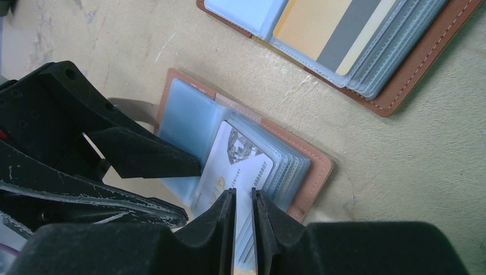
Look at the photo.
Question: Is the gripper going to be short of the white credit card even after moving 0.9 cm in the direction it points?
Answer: yes

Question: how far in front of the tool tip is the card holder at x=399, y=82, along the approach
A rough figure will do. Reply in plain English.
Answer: Looks like 2 cm.

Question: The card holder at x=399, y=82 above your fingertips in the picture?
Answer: Yes.

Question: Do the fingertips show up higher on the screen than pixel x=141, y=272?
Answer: Yes.

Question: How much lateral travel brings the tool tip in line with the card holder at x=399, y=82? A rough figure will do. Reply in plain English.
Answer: That's 8 cm right.

